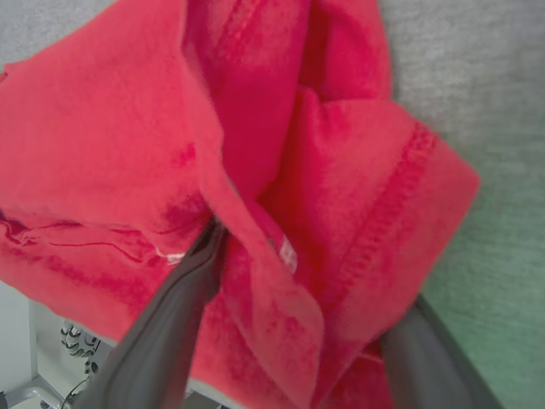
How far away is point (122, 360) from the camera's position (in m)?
0.06

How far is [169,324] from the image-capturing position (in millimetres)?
67

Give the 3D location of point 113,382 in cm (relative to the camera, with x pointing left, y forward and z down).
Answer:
(3.2, 5.5, 3.5)

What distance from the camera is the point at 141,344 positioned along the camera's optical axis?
2.43 inches

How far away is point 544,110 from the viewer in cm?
6.0

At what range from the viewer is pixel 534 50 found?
0.190ft

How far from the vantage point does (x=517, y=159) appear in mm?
65

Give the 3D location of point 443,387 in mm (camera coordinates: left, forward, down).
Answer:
(-35, 54, 37)

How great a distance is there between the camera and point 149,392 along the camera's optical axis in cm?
5.5

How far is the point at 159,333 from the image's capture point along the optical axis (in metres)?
0.07

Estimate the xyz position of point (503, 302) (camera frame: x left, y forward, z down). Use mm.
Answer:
(-64, 73, 27)

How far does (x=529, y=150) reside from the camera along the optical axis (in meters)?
0.06
